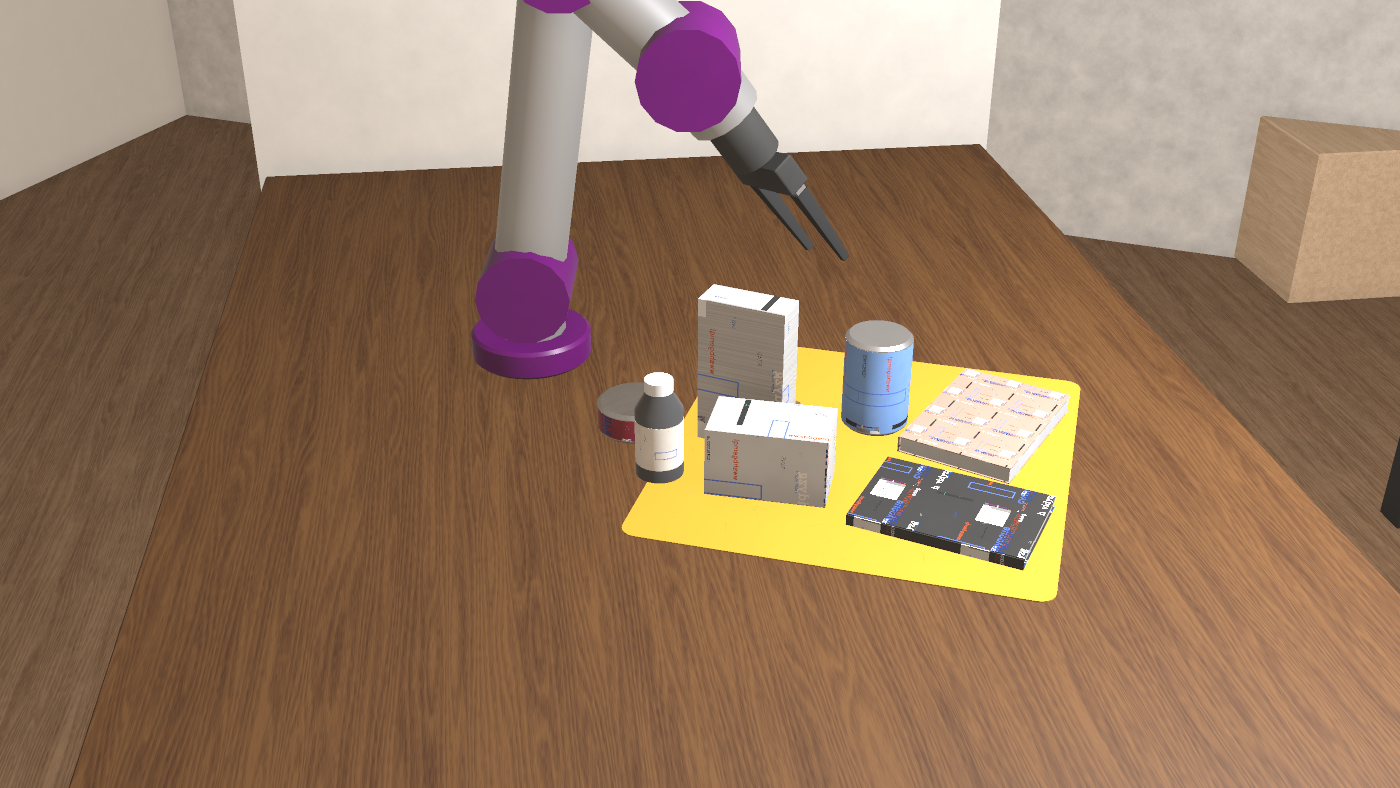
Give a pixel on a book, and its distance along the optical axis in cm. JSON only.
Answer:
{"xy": [953, 512], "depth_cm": 148.1}

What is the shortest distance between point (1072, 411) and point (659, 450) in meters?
0.493

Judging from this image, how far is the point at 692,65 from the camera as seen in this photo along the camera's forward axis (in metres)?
1.525

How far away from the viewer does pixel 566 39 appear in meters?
1.593

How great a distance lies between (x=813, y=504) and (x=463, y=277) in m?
0.719

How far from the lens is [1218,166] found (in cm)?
381.3

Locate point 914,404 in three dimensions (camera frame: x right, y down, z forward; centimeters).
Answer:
(24.6, 1.2, 170.3)

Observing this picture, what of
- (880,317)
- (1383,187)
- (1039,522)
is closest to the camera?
(1039,522)

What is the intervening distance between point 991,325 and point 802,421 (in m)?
0.477

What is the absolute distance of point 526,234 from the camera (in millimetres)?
1697

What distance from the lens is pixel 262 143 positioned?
232.9 cm

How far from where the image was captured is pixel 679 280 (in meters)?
2.008

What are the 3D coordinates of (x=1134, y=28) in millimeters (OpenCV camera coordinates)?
(1092, -918, 3734)

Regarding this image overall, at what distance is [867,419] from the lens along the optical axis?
5.337ft

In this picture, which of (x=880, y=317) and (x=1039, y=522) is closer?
(x=1039, y=522)

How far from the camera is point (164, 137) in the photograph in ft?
15.517

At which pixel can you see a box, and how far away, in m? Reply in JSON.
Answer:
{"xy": [770, 451], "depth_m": 1.492}

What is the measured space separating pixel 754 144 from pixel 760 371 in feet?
0.836
